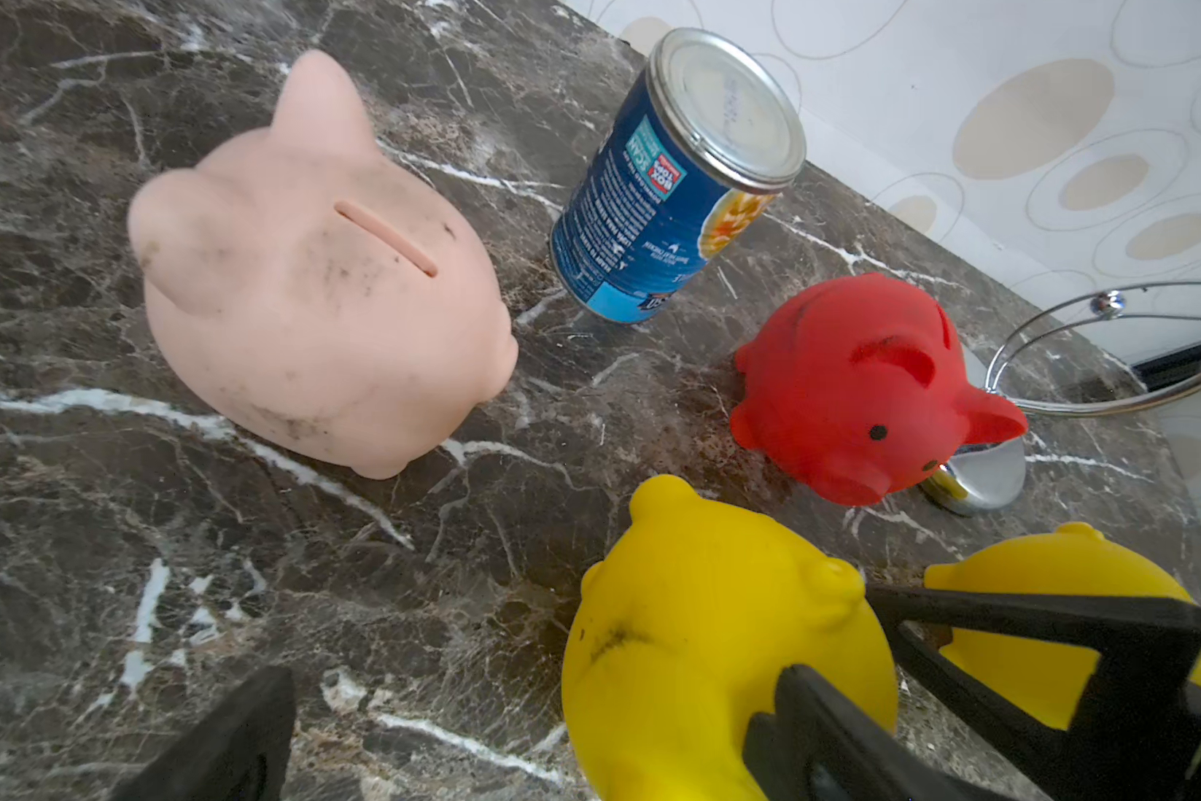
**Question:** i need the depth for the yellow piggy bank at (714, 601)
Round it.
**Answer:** Approximately 15 cm.

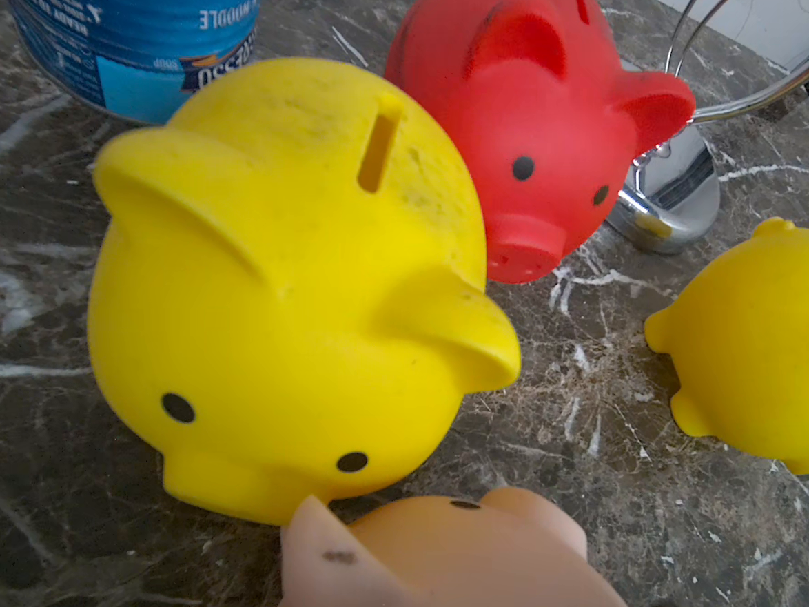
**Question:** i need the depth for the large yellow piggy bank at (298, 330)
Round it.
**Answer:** Approximately 9 cm.

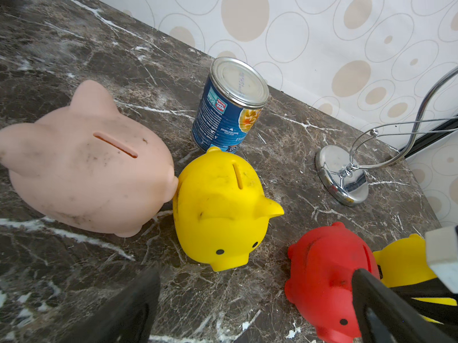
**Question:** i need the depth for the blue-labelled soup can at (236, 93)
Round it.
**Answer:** Approximately 24 cm.

